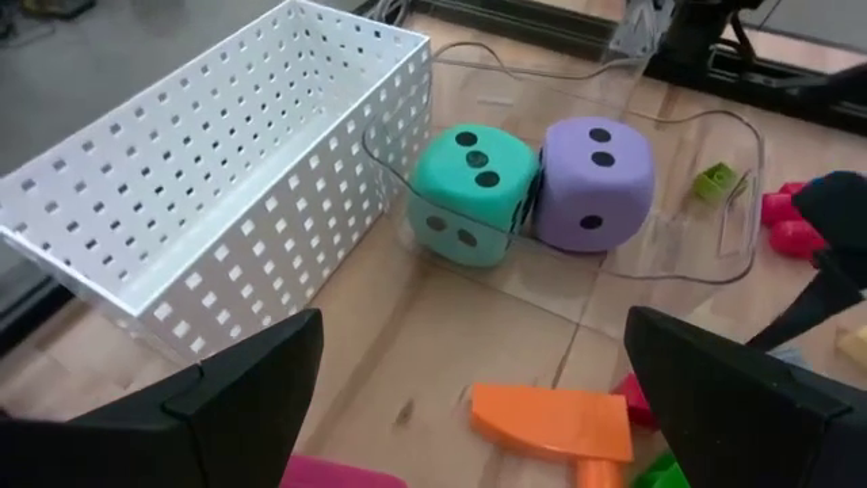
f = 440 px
### Say someone nudges the white basket near (194, 210) straight toward the middle of the picture. Would it slide right or left?
right

### If the purple die near (594, 204) must leave the photo by the nearest side, which way does it travel, left or right?
right

### Which direction, right or left, would you tug the white basket near (194, 210) to get it farther from the middle of the image?
left

